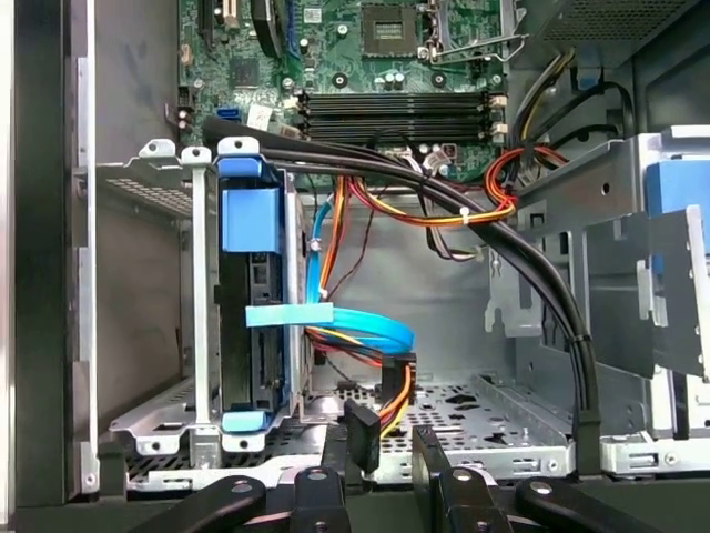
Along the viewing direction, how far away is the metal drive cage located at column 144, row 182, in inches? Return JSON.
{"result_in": 8.4}
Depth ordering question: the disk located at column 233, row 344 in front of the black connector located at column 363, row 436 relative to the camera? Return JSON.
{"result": false}
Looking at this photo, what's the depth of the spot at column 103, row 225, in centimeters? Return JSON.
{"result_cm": 22.4}
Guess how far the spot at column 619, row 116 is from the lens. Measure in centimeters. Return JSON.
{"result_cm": 33.9}
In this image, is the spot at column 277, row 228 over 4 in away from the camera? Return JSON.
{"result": true}
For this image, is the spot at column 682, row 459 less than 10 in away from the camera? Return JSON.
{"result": true}
